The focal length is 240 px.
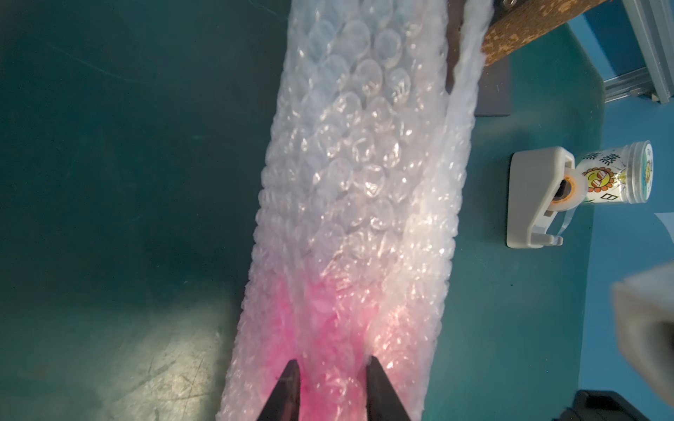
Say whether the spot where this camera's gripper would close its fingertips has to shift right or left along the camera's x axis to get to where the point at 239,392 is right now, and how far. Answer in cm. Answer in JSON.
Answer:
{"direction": "left", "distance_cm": 4.7}

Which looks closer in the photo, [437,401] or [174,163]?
[174,163]

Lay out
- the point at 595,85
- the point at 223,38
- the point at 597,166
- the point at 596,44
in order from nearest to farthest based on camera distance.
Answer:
the point at 223,38, the point at 597,166, the point at 596,44, the point at 595,85

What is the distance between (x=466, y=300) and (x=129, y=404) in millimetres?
288

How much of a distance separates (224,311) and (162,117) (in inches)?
4.15

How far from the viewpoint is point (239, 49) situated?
0.139 m

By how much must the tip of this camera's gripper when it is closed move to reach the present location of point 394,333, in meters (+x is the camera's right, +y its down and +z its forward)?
(0.025, -0.003, 0.006)

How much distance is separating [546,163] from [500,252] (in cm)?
10.7

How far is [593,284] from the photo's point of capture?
0.462 metres

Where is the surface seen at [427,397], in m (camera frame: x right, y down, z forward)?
(0.092, 0.170, 0.234)

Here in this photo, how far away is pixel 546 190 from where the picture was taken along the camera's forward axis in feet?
0.854

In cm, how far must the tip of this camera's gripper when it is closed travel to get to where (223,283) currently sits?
8.0

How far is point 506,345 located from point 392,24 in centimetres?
38.4

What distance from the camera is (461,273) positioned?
255mm

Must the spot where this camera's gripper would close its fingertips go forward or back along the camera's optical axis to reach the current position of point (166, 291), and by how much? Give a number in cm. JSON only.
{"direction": "forward", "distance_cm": 3.0}

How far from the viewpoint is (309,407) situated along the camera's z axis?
90 millimetres

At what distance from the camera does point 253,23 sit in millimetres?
142

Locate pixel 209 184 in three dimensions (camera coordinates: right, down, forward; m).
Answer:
(-0.071, -0.017, 0.134)

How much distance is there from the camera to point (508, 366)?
0.315 meters

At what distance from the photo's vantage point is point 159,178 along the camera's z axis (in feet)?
0.402

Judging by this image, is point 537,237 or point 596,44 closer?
point 537,237

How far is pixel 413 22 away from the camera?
0.070 meters

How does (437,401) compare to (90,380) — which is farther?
(437,401)

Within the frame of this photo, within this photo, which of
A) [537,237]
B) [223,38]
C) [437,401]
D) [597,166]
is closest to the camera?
[223,38]

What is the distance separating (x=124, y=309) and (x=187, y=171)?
71mm

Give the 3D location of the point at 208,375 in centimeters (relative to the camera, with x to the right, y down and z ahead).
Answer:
(-7.3, 8.7, 13.7)

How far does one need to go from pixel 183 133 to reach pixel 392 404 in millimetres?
147
